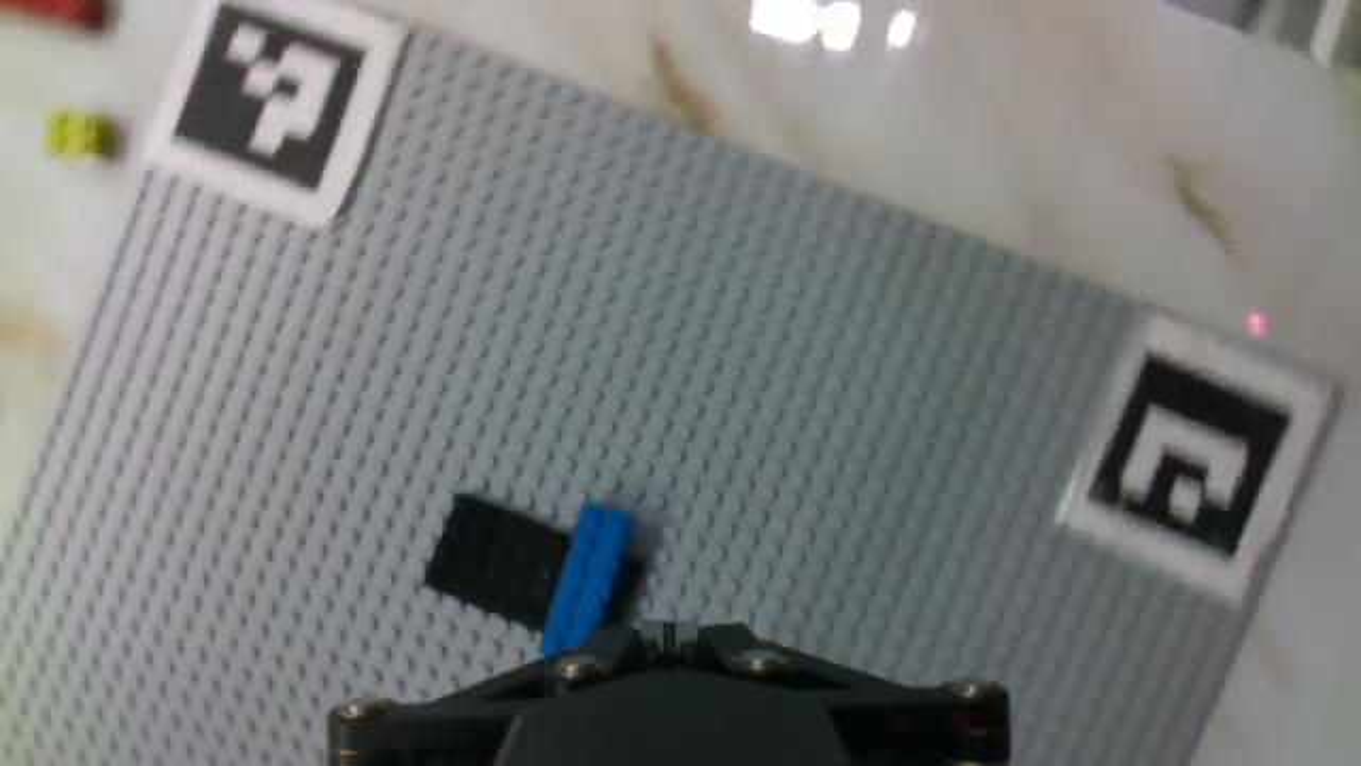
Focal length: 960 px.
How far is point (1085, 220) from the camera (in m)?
0.303
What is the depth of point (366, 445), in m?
0.311
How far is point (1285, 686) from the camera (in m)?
0.305
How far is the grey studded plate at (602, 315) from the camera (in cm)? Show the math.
Physical span ≈ 33.2 cm
Edges: (64, 398), (1100, 398)
Span in pixels = 1100 - 64 = 1036 px
Depth = focal length × physical span / span in pixels = 960 × 33.2 / 1036 = 30.8 cm
